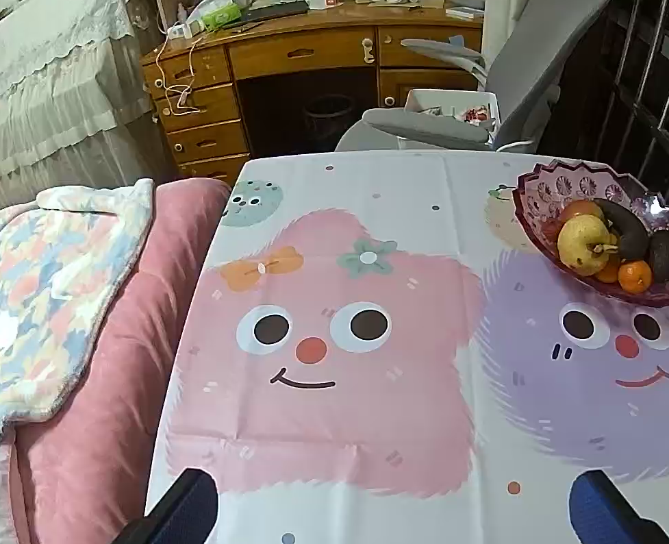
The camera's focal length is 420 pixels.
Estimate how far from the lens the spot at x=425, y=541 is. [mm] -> 299 mm
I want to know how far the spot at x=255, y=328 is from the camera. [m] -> 0.48 m
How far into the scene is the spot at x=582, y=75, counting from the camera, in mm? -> 903 mm
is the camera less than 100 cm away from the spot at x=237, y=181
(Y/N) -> Y
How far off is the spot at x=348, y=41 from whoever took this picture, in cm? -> 123 cm
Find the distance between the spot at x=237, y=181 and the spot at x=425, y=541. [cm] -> 60 cm
